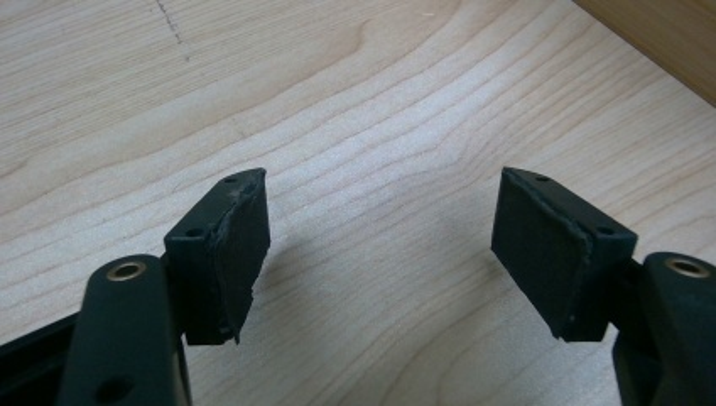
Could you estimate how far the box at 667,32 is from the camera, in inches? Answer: 5.2 inches
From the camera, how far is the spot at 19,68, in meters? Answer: 0.142 meters
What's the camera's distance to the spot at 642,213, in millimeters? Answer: 114 millimeters
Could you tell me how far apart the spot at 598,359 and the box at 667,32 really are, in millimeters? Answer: 119 millimeters
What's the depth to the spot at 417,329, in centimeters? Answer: 9.9 centimeters
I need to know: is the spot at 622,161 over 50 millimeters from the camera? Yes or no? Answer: yes
